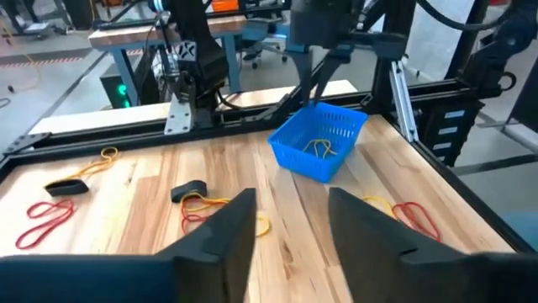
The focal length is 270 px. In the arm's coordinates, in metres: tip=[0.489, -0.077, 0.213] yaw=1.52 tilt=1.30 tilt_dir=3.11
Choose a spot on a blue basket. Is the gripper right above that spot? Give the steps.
Blue basket: pixel (324, 121)
Spot straight below the gripper: below the picture
Error right in the picture: about 0.078 m
Error up in the picture: about 0.379 m
Picture right, in the arm's axes = (cos(yaw), sin(yaw)) = (cos(1.52), sin(1.52)) = (0.051, 0.999)
Picture up, in the arm's axes = (-sin(yaw), cos(yaw)) = (-0.999, 0.051)
Move = error right * picture right + error up * picture up = 0.078 * (0.051, 0.999) + 0.379 * (-0.999, 0.051) = (-0.375, 0.097) m
Goal = tip + move = (0.489, -0.077) + (-0.375, 0.097) = (0.114, 0.020) m
Length of the move = sqrt((-0.375)^2 + 0.097^2) = 0.387 m
Lined up (within 0.02 m)? 0.387 >= 0.02, so no
